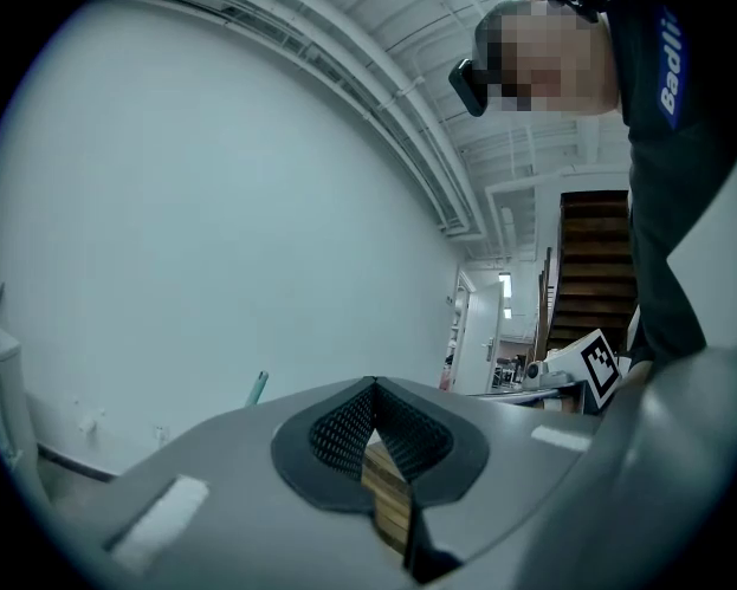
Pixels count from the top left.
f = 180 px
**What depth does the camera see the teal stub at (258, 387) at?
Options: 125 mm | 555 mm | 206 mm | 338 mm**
338 mm

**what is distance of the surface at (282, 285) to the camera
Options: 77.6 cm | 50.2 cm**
77.6 cm

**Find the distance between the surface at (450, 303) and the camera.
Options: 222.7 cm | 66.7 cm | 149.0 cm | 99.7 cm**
222.7 cm

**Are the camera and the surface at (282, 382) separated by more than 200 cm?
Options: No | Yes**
No

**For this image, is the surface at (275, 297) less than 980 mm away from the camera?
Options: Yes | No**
Yes

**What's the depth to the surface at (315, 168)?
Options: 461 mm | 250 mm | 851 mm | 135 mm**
851 mm

